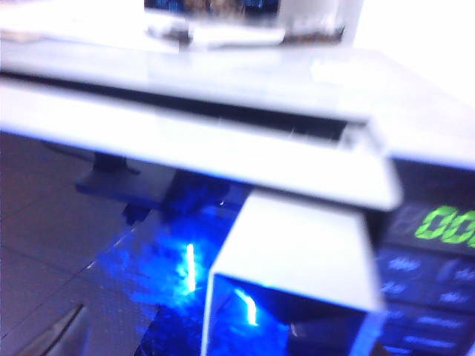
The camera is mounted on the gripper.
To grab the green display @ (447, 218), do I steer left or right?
right
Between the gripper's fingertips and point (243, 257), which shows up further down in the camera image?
the gripper's fingertips
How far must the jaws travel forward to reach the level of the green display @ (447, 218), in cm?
5.0
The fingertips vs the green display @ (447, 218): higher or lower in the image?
lower
